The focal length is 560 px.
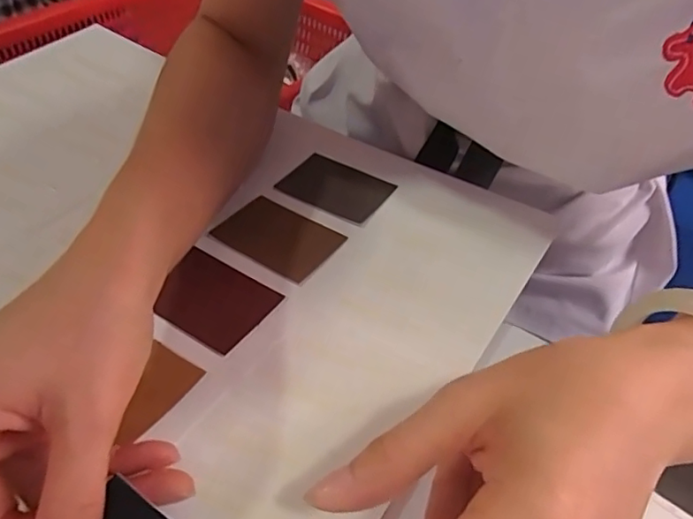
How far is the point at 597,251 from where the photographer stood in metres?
0.41

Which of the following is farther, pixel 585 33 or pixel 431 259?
pixel 431 259

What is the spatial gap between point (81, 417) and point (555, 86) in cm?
24.7

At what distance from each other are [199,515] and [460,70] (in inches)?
9.95

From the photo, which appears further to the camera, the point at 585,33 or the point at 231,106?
the point at 231,106

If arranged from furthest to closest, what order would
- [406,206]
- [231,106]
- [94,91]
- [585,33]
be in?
[94,91] > [406,206] > [231,106] > [585,33]

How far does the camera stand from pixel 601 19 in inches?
9.31

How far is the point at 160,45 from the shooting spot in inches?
32.15

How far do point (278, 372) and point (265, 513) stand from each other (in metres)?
0.07

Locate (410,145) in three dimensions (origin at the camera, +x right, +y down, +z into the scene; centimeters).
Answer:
(4.6, -8.2, 40.4)

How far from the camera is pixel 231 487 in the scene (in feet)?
0.74

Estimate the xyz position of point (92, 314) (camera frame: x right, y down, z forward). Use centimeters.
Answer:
(-8.8, 1.9, 19.6)

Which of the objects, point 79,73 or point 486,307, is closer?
point 486,307

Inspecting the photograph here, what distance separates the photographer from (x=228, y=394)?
25.7 centimetres

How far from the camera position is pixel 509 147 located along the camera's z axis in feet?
1.12

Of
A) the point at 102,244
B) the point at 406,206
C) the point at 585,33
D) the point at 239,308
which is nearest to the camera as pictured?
the point at 102,244

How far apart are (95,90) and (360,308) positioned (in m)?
0.30

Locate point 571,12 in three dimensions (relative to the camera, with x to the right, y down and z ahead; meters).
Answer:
(0.096, -0.105, 0.242)

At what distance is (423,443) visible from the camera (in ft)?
0.59

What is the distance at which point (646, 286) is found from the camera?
432 millimetres

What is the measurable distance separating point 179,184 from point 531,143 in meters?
0.19

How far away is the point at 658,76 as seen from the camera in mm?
235

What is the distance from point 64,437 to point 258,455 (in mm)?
81
